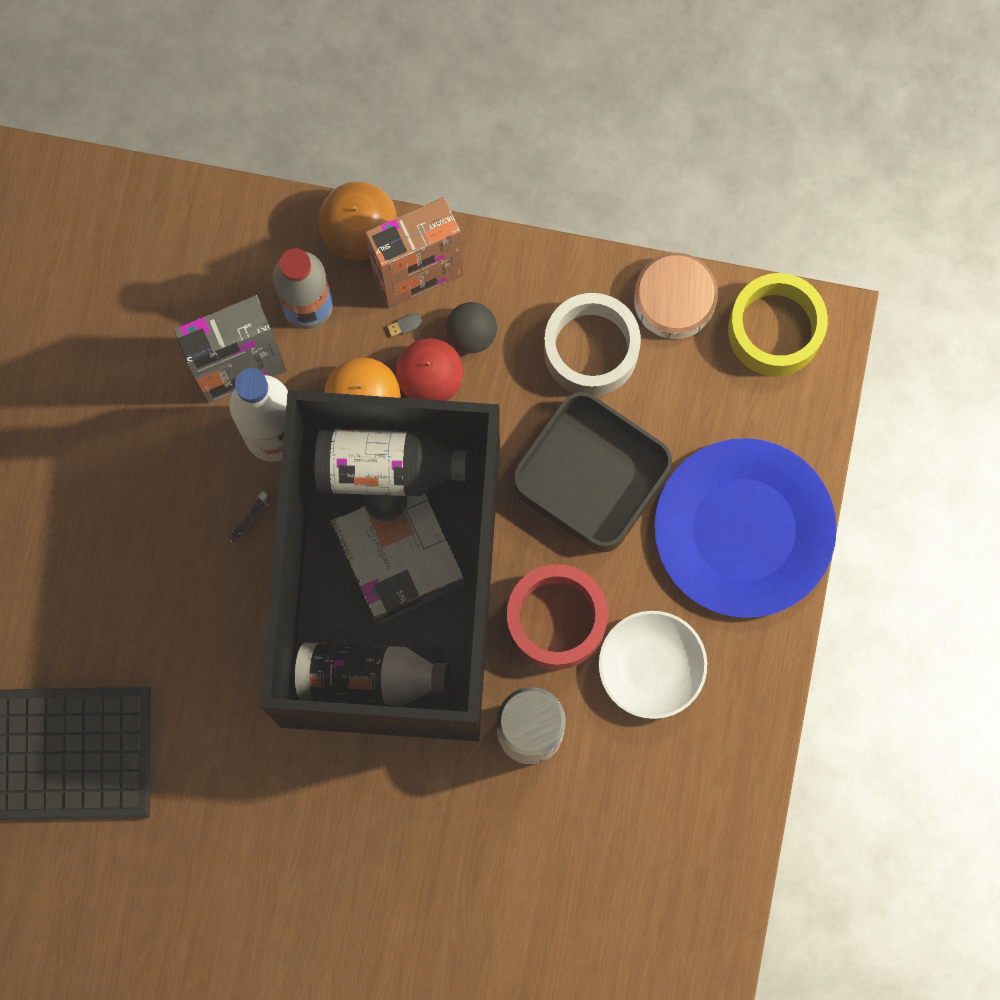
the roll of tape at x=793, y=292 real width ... 0.1 m
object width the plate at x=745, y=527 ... 0.2 m
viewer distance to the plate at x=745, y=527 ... 2.6 m
